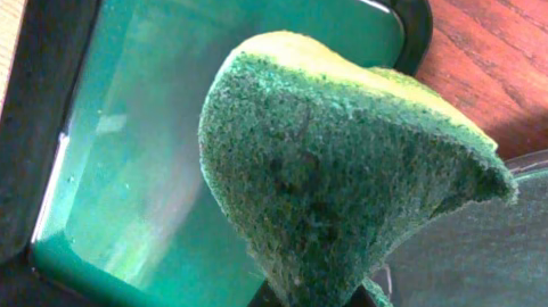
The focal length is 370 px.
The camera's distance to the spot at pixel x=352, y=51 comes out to 197 mm.
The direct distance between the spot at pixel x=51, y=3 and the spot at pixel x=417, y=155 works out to 211 mm.
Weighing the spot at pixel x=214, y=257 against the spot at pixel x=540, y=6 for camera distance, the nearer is the spot at pixel x=540, y=6.
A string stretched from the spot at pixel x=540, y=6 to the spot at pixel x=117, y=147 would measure 253 mm.
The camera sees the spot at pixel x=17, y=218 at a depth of 252 mm.
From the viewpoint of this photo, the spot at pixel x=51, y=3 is 203 mm away.
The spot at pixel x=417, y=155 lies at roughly 70 mm from the camera.
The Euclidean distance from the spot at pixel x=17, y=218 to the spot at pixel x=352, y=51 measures 233 mm.
